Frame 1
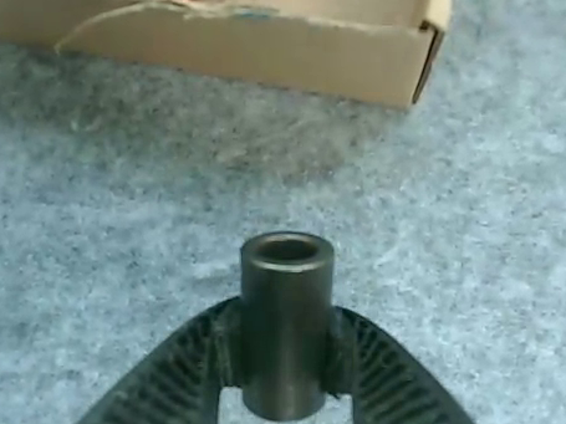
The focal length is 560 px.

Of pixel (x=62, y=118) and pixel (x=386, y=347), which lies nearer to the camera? Pixel (x=386, y=347).
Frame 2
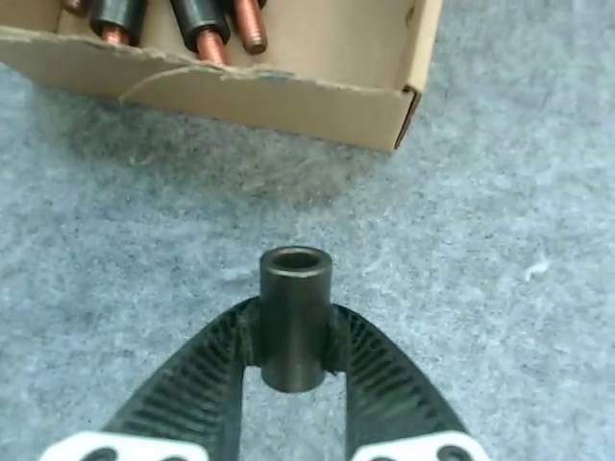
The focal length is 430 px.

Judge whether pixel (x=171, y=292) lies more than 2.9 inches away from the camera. Yes.
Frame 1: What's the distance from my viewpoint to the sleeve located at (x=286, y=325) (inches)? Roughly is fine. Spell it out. Four inches.
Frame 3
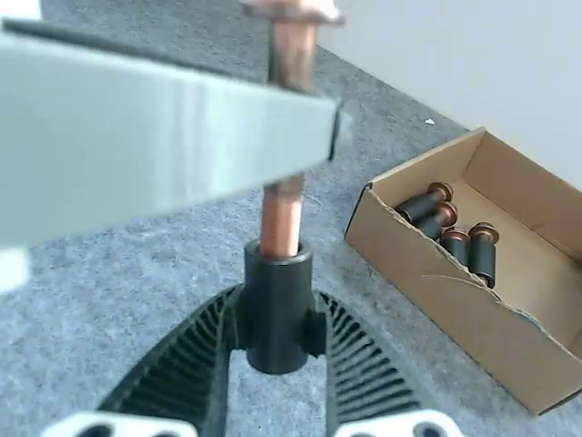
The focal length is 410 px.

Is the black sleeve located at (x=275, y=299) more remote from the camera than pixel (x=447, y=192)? No.
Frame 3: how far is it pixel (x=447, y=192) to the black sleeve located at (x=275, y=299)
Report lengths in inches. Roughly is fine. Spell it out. Ten inches.
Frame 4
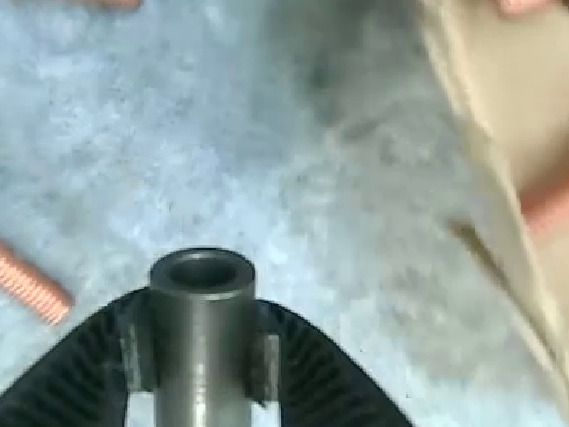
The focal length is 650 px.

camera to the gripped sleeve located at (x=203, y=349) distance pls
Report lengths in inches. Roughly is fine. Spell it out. Four inches.
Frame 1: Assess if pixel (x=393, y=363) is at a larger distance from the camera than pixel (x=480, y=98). No.
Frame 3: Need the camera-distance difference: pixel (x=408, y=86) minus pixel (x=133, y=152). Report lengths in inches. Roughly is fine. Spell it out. Seventeen inches.
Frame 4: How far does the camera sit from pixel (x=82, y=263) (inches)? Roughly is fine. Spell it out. Six inches.
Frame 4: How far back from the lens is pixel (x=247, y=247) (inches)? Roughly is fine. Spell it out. Six inches.
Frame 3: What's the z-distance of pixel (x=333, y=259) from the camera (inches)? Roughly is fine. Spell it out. Eleven inches.
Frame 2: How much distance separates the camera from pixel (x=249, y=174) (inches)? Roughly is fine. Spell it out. Seven inches.
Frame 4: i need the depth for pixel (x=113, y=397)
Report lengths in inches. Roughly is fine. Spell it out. Four inches.
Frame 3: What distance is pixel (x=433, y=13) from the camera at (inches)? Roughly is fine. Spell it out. Seventeen inches.
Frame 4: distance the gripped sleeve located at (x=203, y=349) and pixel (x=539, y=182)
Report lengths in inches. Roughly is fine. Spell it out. Three inches.
